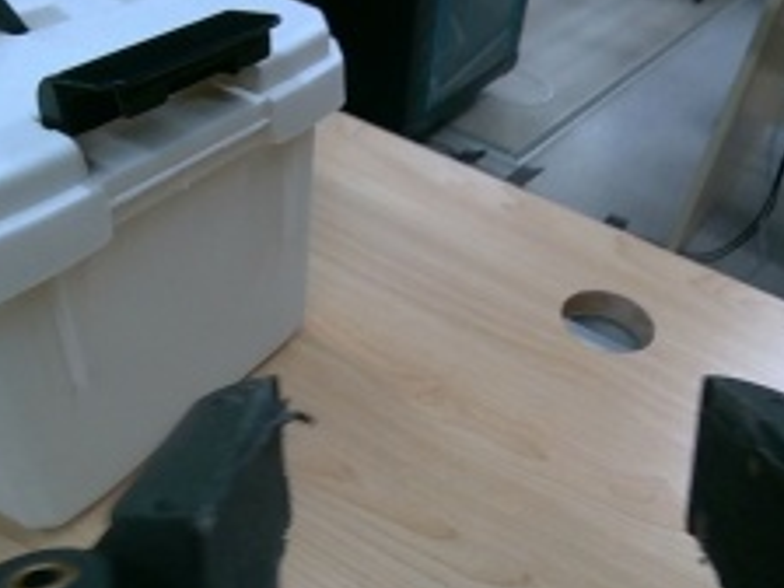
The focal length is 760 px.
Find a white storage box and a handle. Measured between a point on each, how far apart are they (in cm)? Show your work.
White storage box: pixel (19, 278), depth ≈ 18.9 cm
Handle: pixel (106, 89), depth ≈ 18.7 cm
Difference in the image plane ≈ 5.2 cm
Depth difference = 18.9 - 18.7 = 0.2 cm
Straight-line distance = √(difference in the image plane² + depth difference²) = √(5.2² + 0.2²) = 5.2 cm
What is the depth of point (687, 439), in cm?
34.5
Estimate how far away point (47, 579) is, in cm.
6.6
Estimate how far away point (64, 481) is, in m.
0.259
